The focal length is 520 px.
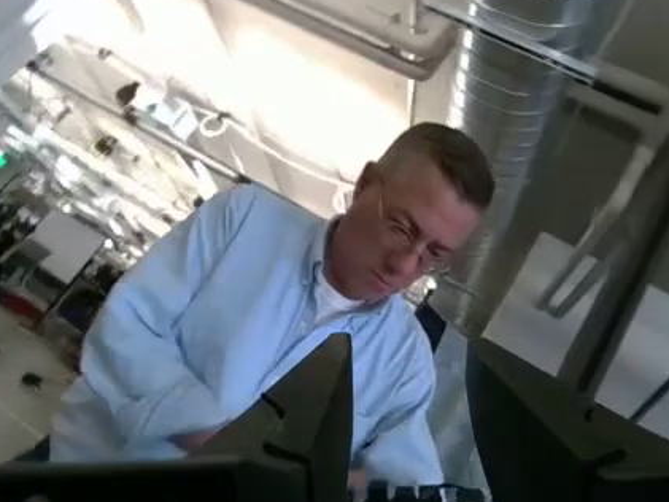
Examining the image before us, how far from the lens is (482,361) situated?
0.093 meters

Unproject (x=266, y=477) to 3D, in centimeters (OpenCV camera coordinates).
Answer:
(-0.6, 1.9, 4.2)

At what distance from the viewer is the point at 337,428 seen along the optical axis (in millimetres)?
77

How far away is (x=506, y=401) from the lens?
8.1cm

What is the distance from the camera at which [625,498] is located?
0.167 ft

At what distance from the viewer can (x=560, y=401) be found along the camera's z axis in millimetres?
73

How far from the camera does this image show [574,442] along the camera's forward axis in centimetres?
6.2

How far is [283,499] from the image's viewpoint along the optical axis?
0.047 metres

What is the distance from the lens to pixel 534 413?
7.1 centimetres

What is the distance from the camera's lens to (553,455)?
6.6cm
